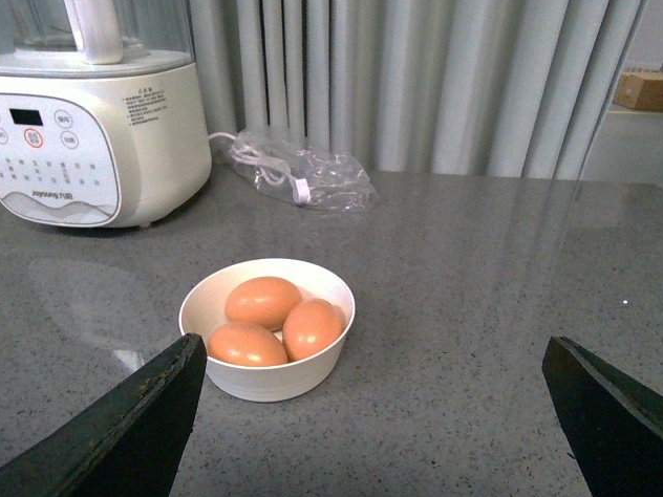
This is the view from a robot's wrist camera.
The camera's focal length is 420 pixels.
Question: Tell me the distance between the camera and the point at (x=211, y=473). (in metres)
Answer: 0.230

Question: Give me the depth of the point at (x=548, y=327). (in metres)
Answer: 0.344

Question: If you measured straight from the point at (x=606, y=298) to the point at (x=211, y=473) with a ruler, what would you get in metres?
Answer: 0.364

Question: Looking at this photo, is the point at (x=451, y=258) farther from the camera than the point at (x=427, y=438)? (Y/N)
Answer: Y.

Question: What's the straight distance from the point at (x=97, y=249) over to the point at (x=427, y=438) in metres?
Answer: 0.380

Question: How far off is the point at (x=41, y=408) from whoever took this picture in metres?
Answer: 0.266

